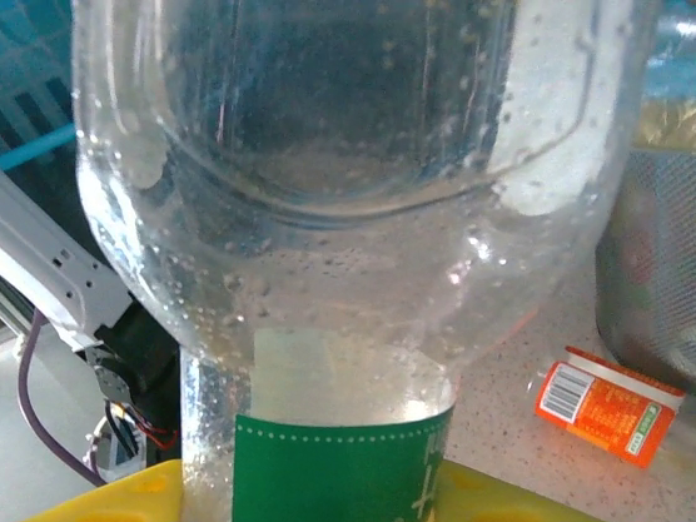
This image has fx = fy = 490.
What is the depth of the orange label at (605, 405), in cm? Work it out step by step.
Real size: about 4.2 cm
Edge pixels: (590, 441), (615, 385)
Size in pixels = sqrt((615 - 590)^2 + (441 - 385)^2) = 61 px
Distance from the camera = focal length * real size / size in pixels = 490 * 4.2 / 61 = 33.7 cm
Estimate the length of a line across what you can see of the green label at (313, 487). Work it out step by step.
Real size: about 2.8 cm
Edge pixels: (234, 490), (434, 484)
Size in pixels = sqrt((434 - 234)^2 + (490 - 484)^2) = 200 px
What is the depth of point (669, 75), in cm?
20.5
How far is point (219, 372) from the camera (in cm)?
6.6
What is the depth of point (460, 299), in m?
0.07
